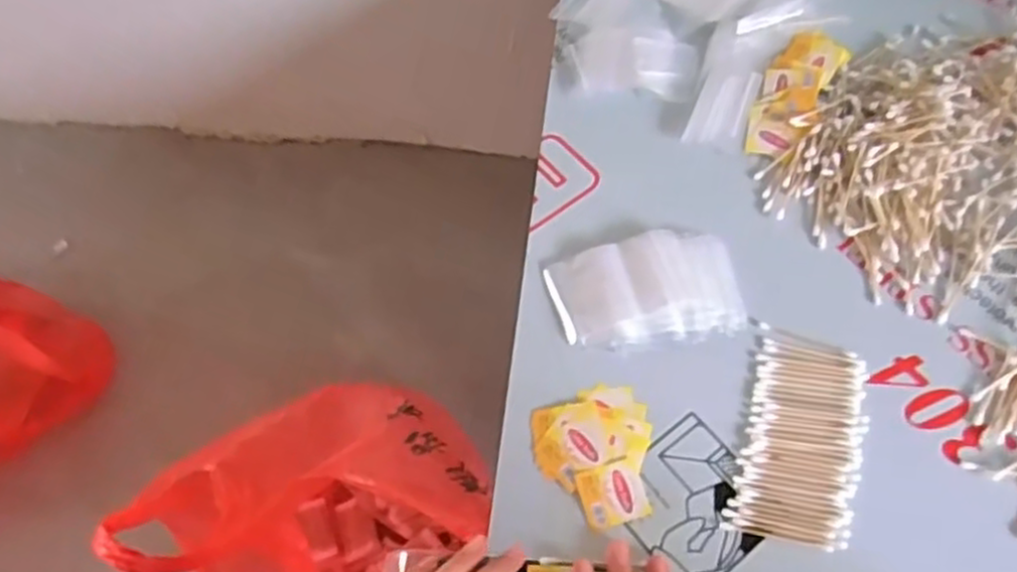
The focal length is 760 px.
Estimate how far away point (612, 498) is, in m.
0.506
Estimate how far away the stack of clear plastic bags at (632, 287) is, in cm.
57.3
